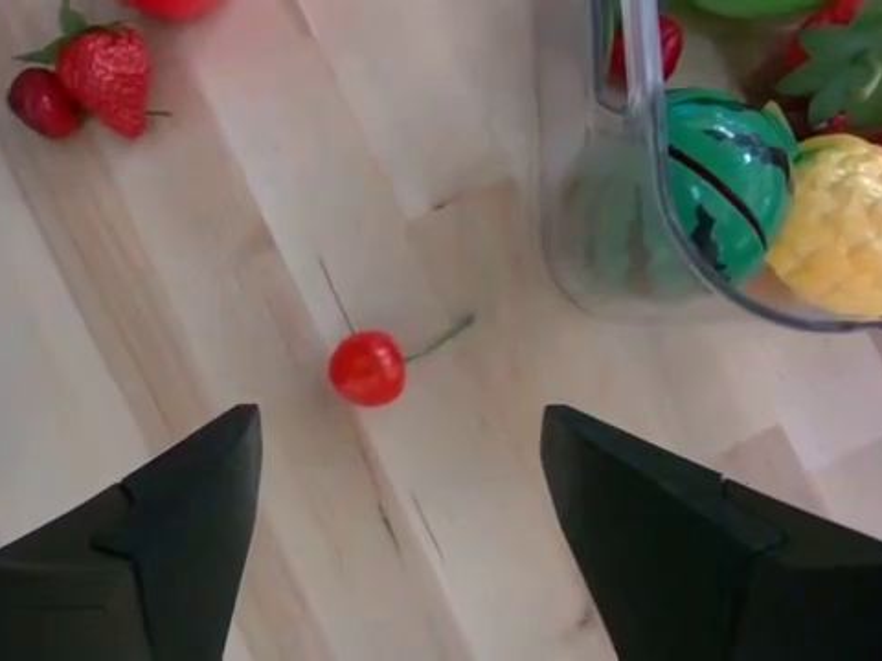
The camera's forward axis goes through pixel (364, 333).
Give me the signed offset of the red cherry from the camera along each of the axes x right, y down, z forward, in m. -> (0.001, 0.012, 0.196)
